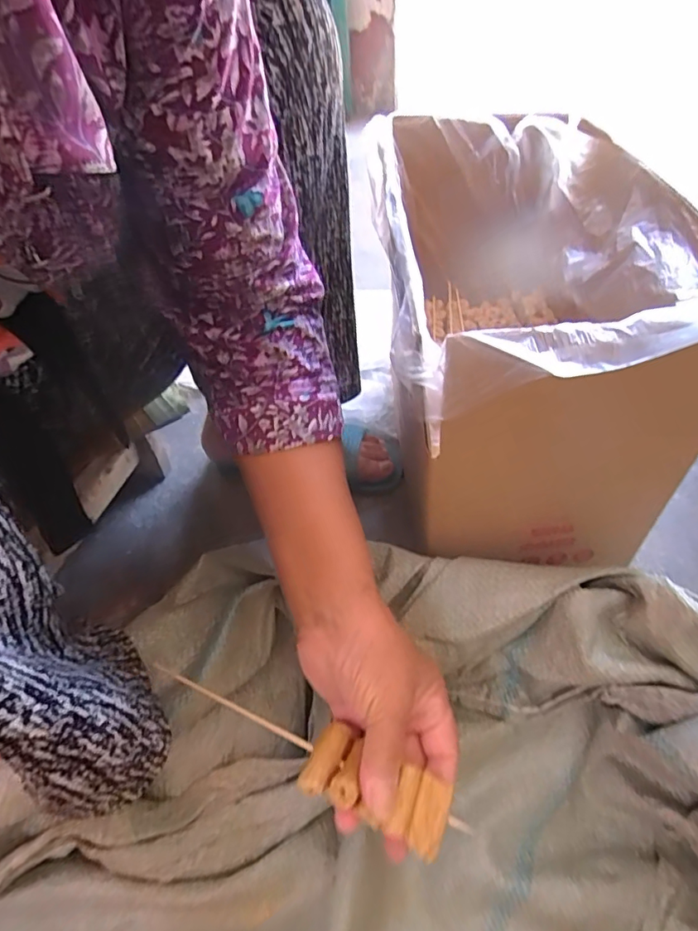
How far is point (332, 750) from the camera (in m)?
0.301
